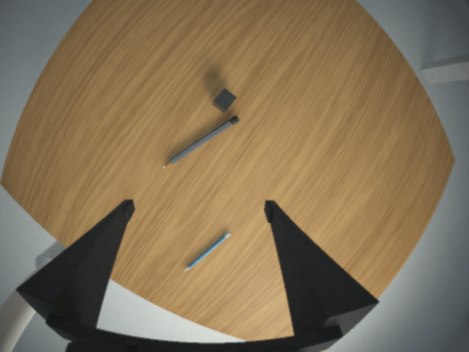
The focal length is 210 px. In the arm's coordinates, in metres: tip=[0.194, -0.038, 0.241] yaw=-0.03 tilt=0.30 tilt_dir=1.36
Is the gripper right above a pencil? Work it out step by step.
Pencil: pixel (202, 141)
Spot straight below the gripper: (199, 167)
Error right in the picture ≈ 0.006 m
Error up in the picture ≈ 0.041 m
Picture right, in the arm's axes = (cos(yaw), sin(yaw)) = (cos(-0.03), sin(-0.03)) = (1.000, -0.030)
Picture up, in the arm's axes = (-sin(yaw), cos(yaw)) = (0.030, 1.000)
Move = error right × picture right + error up × picture up = 0.006 × (1.000, -0.030) + 0.041 × (0.030, 1.000) = (0.007, 0.041) m
Goal = tip + move = (0.194, -0.038) + (0.007, 0.041) = (0.201, 0.003) m
Length of the move = √(0.007² + 0.041²) = 0.042 m
Lined up (within 0.02 m)? 0.042 ≥ 0.02, so no
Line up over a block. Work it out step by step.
Block: pixel (224, 100)
Spot straight below the gripper: (199, 167)
Error right in the picture ≈ 0.036 m
Error up in the picture ≈ 0.101 m
Picture right, in the arm's axes = (cos(yaw), sin(yaw)) = (cos(-0.03), sin(-0.03)) = (1.000, -0.030)
Picture up, in the arm's axes = (-sin(yaw), cos(yaw)) = (0.030, 1.000)
Move = error right × picture right + error up × picture up = 0.036 × (1.000, -0.030) + 0.101 × (0.030, 1.000) = (0.039, 0.100) m
Goal = tip + move = (0.194, -0.038) + (0.039, 0.100) = (0.233, 0.062) m
Length of the move = √(0.039² + 0.100²) = 0.107 m
Lined up before the move (within 0.02 m)? 0.107 ≥ 0.02, so no
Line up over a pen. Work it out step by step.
Pen: pixel (208, 250)
Spot straight below the gripper: (199, 167)
Error right in the picture ≈ 0.014 m
Error up in the picture ≈ -0.147 m
Picture right, in the arm's axes = (cos(yaw), sin(yaw)) = (cos(-0.03), sin(-0.03)) = (1.000, -0.030)
Picture up, in the arm's axes = (-sin(yaw), cos(yaw)) = (0.030, 1.000)
Move = error right × picture right + error up × picture up = 0.014 × (1.000, -0.030) + (-0.147) × (0.030, 1.000) = (0.010, -0.147) m
Goal = tip + move = (0.194, -0.038) + (0.010, -0.147) = (0.204, -0.185) m
Length of the move = √(0.010² + (-0.147)²) = 0.147 m
Lined up before the move (within 0.02 m)? 0.147 ≥ 0.02, so no
